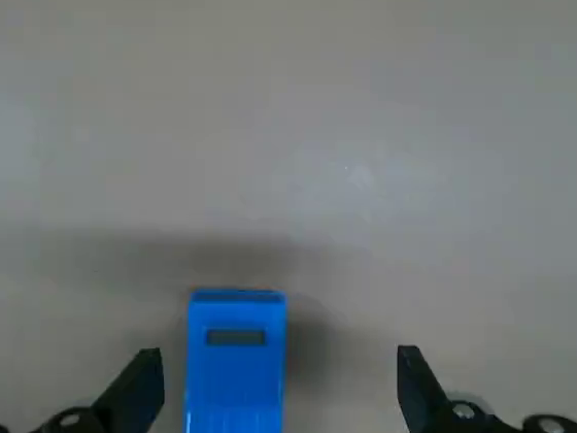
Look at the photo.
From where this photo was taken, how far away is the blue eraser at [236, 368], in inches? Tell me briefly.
The blue eraser at [236, 368] lies at roughly 8.4 inches from the camera.

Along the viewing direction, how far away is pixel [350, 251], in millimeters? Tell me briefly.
The camera is separated from pixel [350, 251] by 241 millimeters.

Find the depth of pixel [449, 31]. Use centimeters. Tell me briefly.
Measured from the camera, pixel [449, 31] is 24.2 centimeters away.

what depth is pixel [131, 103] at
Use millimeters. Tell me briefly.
Looking through the camera, pixel [131, 103] is about 243 millimeters away.

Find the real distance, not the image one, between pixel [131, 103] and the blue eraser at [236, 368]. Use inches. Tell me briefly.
Between pixel [131, 103] and the blue eraser at [236, 368], the distance is 6.5 inches.

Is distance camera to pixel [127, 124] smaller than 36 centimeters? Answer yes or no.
Yes.

